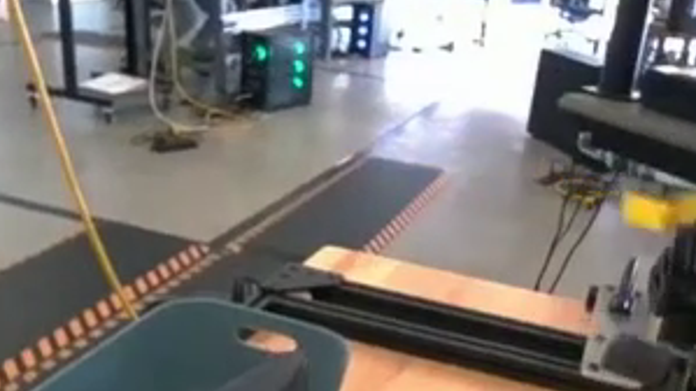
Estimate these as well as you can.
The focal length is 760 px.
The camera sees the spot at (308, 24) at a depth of 533.7 centimeters.
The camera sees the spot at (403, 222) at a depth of 318.8 centimeters.
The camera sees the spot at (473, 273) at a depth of 274.0 centimeters.
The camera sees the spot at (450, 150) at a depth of 422.3 centimeters.
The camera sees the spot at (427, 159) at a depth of 404.9 centimeters.
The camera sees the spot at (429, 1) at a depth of 537.1 centimeters.
